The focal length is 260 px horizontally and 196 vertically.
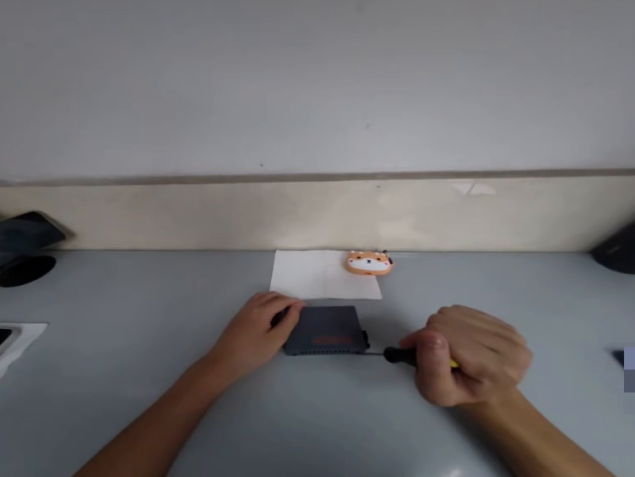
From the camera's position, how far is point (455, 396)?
19.4cm

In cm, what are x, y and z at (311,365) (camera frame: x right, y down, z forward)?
(-0.9, 19.9, 31.1)

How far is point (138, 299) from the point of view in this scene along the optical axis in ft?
1.27

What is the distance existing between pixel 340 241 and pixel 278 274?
5.10 inches

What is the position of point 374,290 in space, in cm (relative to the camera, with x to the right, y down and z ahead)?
(8.2, 10.5, 41.0)

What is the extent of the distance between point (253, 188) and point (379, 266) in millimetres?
248

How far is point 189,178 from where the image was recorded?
0.37 metres

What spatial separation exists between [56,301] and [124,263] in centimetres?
12.0

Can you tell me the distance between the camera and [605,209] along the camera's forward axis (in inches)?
16.93

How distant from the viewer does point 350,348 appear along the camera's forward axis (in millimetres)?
320

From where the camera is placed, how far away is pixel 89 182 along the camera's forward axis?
1.201 ft

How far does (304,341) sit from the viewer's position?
319 mm

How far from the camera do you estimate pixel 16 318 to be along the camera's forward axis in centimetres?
34.9

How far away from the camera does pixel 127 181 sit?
368 millimetres

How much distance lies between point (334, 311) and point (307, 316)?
0.119ft

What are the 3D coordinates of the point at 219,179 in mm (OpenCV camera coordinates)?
(-144, -113, 372)
